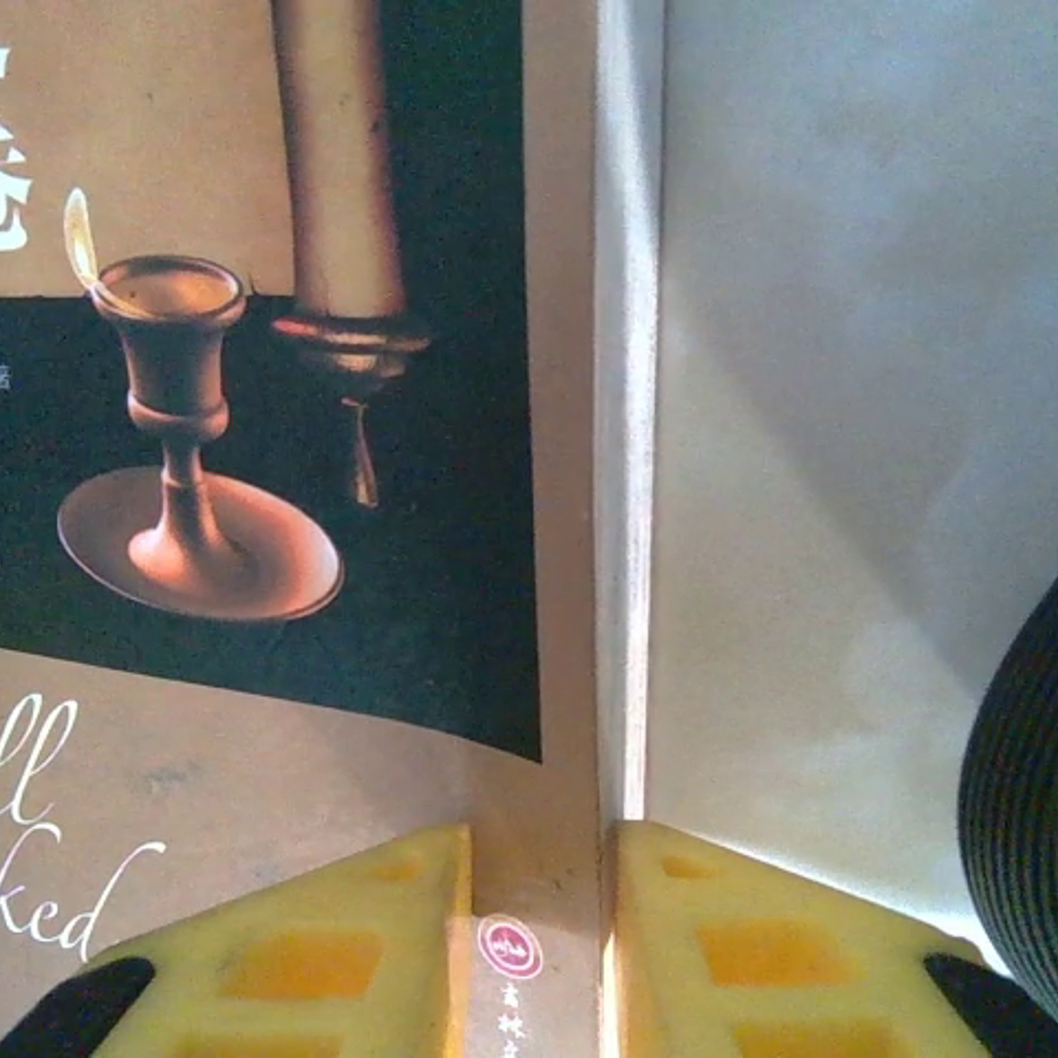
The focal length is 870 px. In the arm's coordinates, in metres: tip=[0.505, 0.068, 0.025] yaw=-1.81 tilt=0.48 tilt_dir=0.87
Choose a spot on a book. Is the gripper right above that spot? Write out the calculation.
Book: pixel (250, 397)
Where the gripper would land: (539, 866)
Offset right in the image ≈ -0.026 m
Offset up in the image ≈ 0.049 m
Image right, in the arm's axes = (cos(yaw), sin(yaw)) = (cos(-1.81), sin(-1.81)) = (-0.237, -0.972)
Image up, in the arm's axes = (-sin(yaw), cos(yaw)) = (0.972, -0.237)
Move = offset right × image right + offset up × image up = -0.026 × (-0.237, -0.972) + 0.049 × (0.972, -0.237) = (0.054, 0.014) m
Target = tip + move = (0.505, 0.068) + (0.054, 0.014) = (0.559, 0.082) m
Distance to move = √(0.054² + 0.014²) = 0.056 m
Lined up (within 0.02 m)? 0.056 ≥ 0.02, so no
